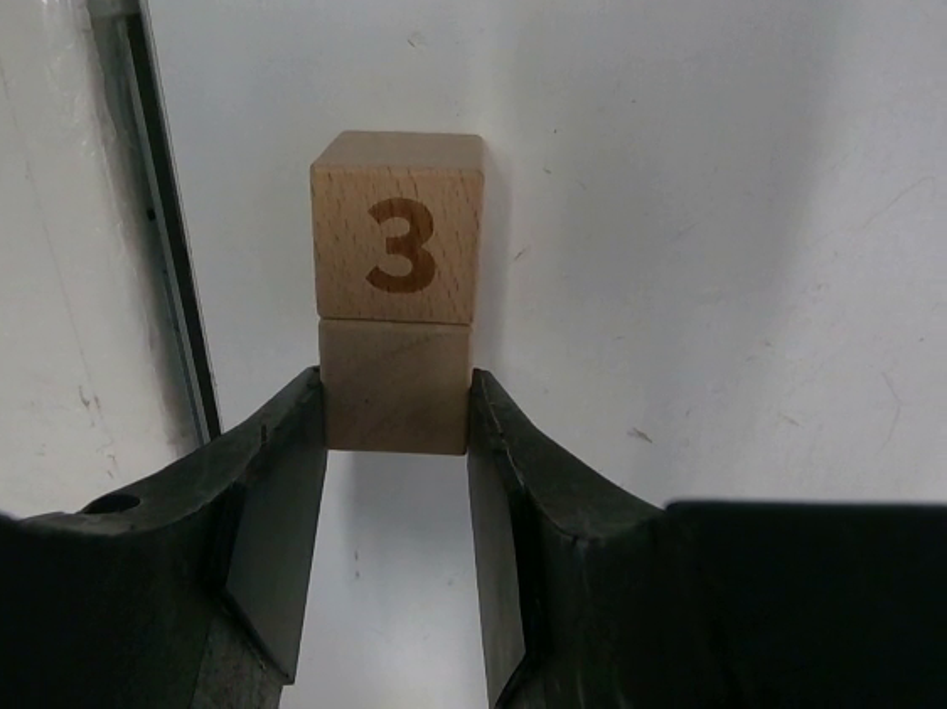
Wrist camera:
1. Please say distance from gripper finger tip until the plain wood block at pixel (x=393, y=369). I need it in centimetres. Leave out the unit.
2.0
